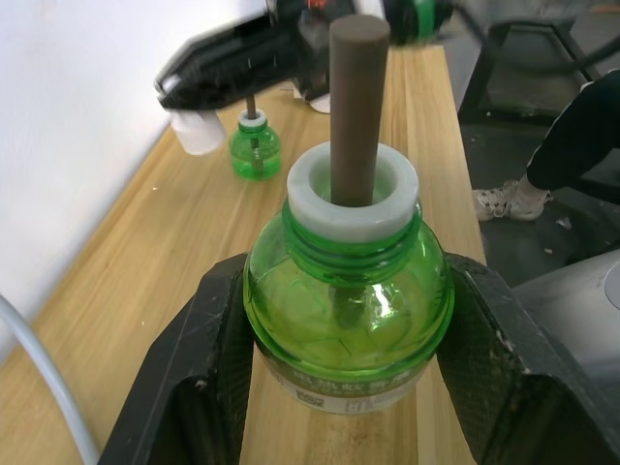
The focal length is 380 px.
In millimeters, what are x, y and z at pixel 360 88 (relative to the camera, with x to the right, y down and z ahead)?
(7, -20, 53)

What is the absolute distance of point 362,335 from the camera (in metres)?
0.067

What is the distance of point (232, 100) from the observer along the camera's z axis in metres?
0.209

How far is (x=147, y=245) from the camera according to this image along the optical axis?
0.935ft

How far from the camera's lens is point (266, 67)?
0.641 ft

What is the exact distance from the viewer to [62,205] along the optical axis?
25.6 cm

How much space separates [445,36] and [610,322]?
0.768ft

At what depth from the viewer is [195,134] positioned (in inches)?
8.72

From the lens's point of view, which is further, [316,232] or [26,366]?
[26,366]

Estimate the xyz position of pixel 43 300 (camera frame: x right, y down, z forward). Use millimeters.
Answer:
(-171, 46, 247)

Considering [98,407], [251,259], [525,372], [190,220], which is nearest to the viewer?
[525,372]

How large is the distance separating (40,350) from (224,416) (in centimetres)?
21.0

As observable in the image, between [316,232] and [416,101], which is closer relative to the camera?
[316,232]

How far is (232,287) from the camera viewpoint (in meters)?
0.076

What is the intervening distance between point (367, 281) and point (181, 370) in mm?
33

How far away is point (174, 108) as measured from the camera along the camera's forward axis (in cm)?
20.9

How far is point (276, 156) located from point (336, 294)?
0.937ft

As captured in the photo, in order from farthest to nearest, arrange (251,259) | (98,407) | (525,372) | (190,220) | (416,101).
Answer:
(416,101) → (190,220) → (98,407) → (251,259) → (525,372)

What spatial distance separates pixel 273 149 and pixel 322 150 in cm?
27.3

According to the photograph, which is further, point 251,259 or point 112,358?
point 112,358

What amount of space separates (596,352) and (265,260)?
318 mm

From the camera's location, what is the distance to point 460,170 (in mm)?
355

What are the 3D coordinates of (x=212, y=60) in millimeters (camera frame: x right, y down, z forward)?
(-48, -87, 195)
